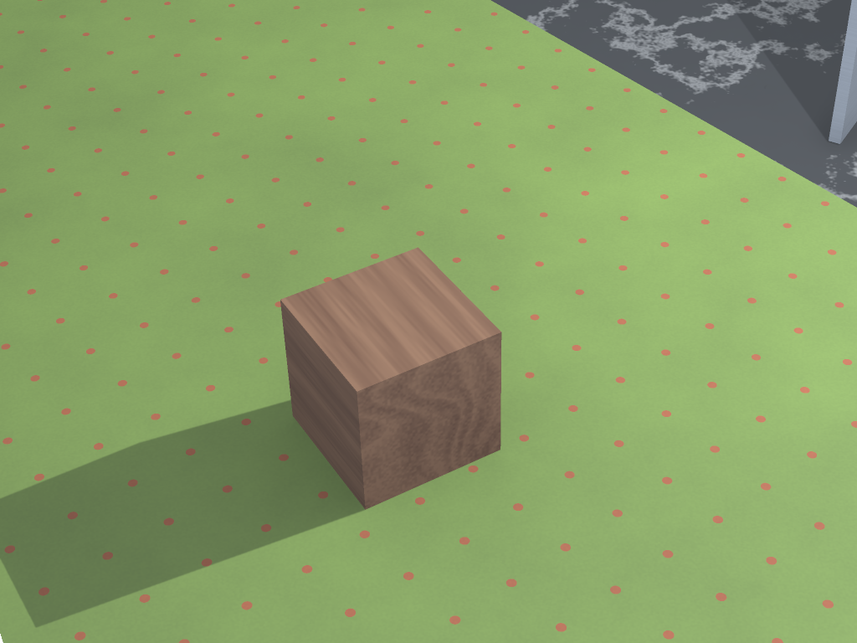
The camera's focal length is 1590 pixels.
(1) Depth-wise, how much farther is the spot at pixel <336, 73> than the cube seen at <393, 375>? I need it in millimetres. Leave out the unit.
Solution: 174
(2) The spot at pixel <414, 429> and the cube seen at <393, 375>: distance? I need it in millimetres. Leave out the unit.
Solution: 20
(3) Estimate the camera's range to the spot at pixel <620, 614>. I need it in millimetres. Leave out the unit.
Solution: 355
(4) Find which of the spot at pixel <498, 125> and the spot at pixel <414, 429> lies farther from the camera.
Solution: spot at pixel <498, 125>
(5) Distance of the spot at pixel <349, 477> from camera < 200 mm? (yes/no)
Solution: no
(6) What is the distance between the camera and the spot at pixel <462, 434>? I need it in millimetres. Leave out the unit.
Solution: 384
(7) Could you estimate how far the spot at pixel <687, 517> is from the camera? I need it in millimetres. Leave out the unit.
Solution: 376
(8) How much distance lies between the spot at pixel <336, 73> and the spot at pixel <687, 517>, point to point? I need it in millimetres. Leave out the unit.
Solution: 224
